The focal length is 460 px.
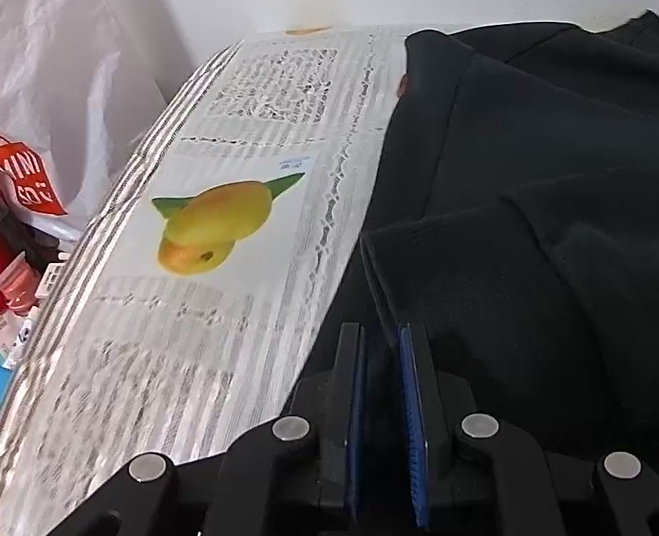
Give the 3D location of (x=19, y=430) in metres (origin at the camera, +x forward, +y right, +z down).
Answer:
(0.166, -0.141, 0.076)

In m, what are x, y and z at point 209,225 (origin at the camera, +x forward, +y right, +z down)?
(0.218, -0.058, -0.020)

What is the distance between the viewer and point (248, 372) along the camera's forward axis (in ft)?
0.562

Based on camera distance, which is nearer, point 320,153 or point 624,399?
point 624,399

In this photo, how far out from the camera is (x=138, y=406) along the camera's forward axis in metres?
0.167

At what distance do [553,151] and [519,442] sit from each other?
6.62 inches

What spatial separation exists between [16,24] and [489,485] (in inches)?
16.17

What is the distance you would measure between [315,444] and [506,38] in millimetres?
264

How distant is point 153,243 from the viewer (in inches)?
8.53

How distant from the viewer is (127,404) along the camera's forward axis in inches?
6.63

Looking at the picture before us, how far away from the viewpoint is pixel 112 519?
0.195 feet

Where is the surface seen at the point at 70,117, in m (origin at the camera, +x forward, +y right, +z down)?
(0.338, -0.226, -0.120)

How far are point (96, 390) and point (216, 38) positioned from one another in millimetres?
326

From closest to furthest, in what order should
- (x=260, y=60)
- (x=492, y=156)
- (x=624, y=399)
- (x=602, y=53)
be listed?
(x=624, y=399) < (x=492, y=156) < (x=602, y=53) < (x=260, y=60)

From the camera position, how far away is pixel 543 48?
23.7 centimetres

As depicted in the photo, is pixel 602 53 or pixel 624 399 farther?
pixel 602 53

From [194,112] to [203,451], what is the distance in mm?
219

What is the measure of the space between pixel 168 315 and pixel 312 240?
0.236ft

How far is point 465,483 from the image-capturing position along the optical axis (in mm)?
67

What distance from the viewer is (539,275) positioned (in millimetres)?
143

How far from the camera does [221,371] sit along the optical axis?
0.173 metres

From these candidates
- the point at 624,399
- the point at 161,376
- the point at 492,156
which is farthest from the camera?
the point at 492,156

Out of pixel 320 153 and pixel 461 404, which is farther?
pixel 320 153
